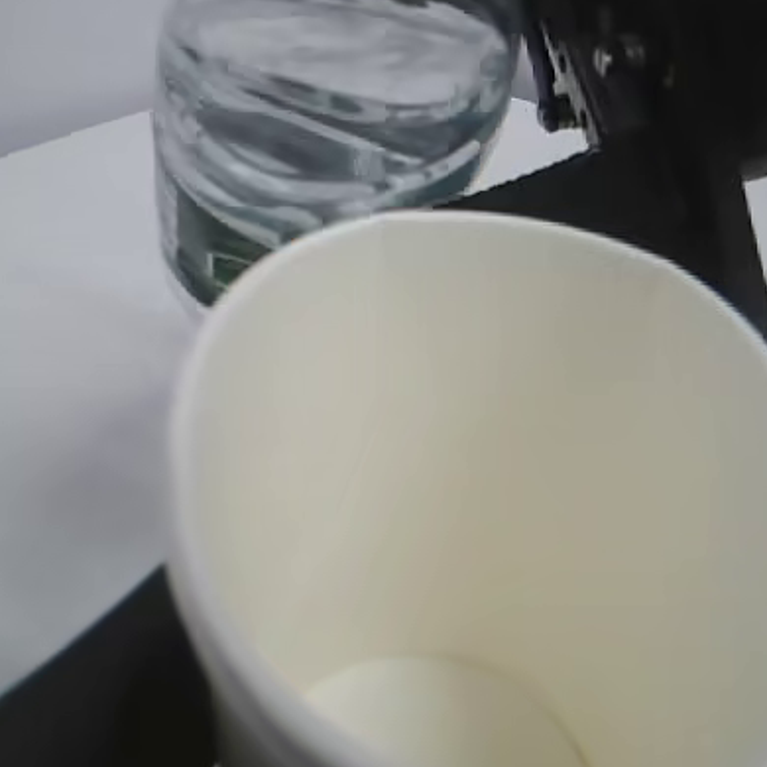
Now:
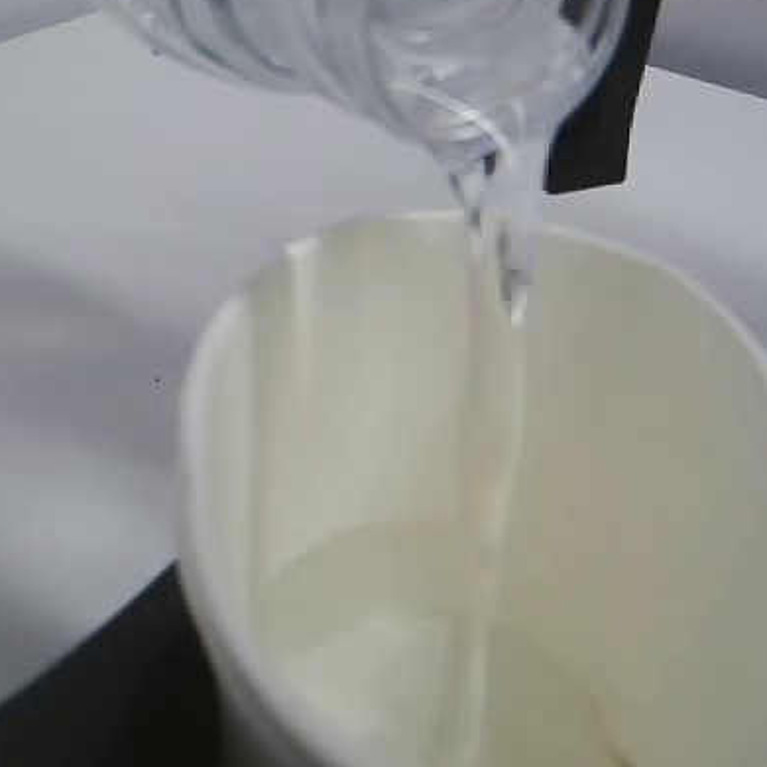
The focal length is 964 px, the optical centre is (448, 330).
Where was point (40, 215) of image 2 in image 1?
[126, 289]
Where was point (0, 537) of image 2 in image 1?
[96, 588]
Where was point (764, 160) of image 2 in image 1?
out of view
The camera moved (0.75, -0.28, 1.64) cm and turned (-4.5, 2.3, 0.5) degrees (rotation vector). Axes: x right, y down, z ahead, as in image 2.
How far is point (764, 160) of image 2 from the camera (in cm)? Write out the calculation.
Same point in image 1: out of view, so can't triangulate
Depth ≈ 52.3 cm
